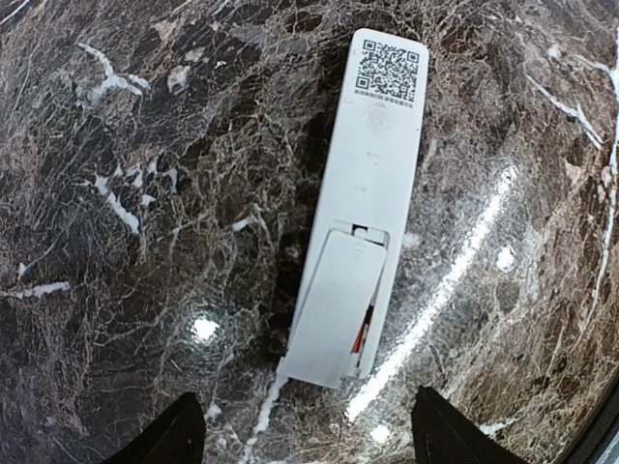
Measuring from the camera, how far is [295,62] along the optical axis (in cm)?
14.7

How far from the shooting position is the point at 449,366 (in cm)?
14.5

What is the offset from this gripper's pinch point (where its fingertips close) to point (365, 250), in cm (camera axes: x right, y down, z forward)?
(2.2, -4.7, 3.2)

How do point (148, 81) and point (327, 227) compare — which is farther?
point (148, 81)

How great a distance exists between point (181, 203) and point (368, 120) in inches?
3.58

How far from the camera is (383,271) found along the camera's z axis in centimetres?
12.5

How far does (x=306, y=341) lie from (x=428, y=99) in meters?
0.126

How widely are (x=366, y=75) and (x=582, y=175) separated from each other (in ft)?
0.473

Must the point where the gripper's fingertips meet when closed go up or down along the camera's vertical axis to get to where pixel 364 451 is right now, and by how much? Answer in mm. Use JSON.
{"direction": "down", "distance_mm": 60}

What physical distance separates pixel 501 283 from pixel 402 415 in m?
0.083

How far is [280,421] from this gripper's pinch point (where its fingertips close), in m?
0.068

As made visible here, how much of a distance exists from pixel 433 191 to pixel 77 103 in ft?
0.642

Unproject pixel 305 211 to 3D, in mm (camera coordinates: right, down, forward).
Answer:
(2, -10, 147)

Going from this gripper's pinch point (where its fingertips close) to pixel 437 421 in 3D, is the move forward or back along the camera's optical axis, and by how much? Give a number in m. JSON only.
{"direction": "back", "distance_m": 0.020}

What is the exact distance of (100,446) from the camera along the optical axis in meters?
0.147

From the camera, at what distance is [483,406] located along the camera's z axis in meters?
0.145

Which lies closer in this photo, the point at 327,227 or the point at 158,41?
the point at 327,227

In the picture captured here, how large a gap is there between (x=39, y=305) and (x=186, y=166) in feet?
0.402

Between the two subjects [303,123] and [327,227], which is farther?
[303,123]

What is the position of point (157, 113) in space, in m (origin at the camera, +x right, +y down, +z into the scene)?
(-0.072, -0.060, 0.148)

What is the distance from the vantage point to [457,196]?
146mm

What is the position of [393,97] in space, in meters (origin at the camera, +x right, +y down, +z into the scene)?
(0.038, -0.056, 0.125)

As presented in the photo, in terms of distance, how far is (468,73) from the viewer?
0.146 m

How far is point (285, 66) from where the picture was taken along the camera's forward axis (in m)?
0.147

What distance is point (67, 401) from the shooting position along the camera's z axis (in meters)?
0.147
